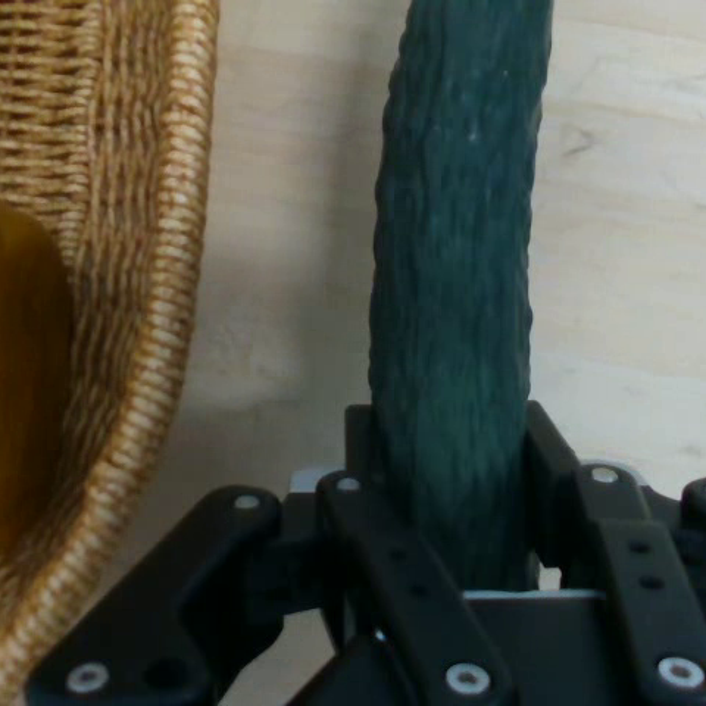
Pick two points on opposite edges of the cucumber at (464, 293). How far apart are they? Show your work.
Physical size ≈ 3.0 cm
Endpoints: (373, 291), (529, 295)
Size in the image = √((529 − 373)² + (295 − 291)²) = 156 px
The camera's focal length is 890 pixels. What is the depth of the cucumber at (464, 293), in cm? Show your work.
Distance from the camera = focal length × physical size ÷ size in the image = 890 × 3.0 ÷ 156 = 17.1 cm
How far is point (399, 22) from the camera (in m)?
0.264
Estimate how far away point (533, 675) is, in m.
0.103
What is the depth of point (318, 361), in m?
0.249
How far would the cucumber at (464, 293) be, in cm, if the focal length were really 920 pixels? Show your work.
Distance from the camera = focal length × physical size ÷ size in the image = 920 × 3.0 ÷ 156 = 17.7 cm
